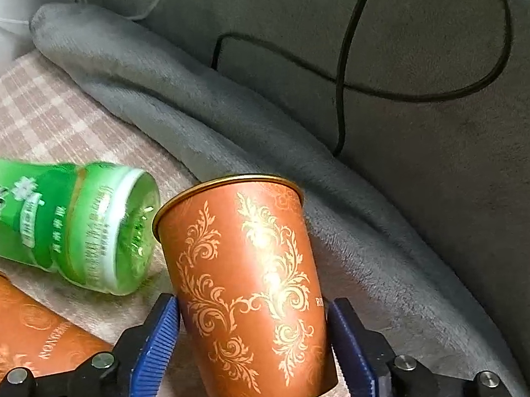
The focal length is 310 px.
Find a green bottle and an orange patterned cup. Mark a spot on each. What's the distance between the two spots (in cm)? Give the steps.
Green bottle: at (81, 223), depth ≈ 11.1 cm
Orange patterned cup: at (233, 238), depth ≈ 10.3 cm
Gap in the image plane ≈ 6.3 cm
Depth gap = 11.1 - 10.3 = 0.8 cm
Straight-line distance = sqrt(gap in the image plane^2 + depth gap^2) = sqrt(6.3^2 + 0.8^2) = 6.4 cm
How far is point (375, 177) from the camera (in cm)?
15.3
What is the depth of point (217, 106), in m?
0.174
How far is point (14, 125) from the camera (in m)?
0.193
